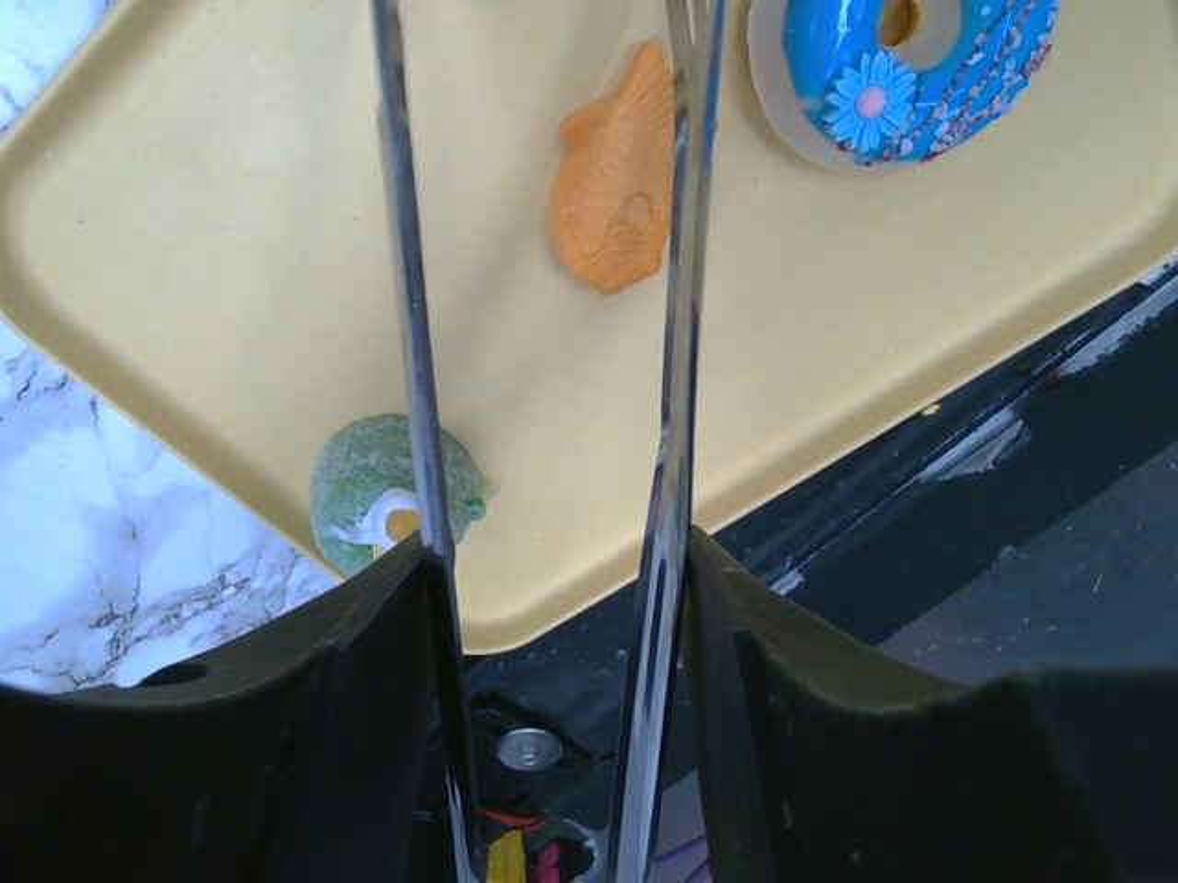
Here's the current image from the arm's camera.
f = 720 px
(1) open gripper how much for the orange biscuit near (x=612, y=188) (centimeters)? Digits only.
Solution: 2.9
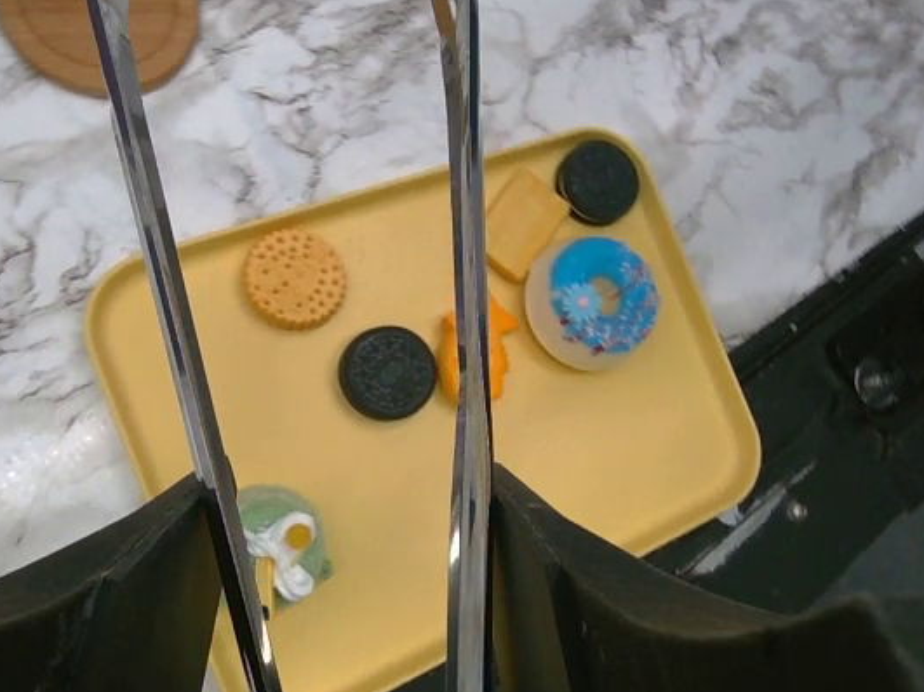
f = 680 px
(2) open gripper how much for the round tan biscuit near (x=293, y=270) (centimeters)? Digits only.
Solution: 4.7
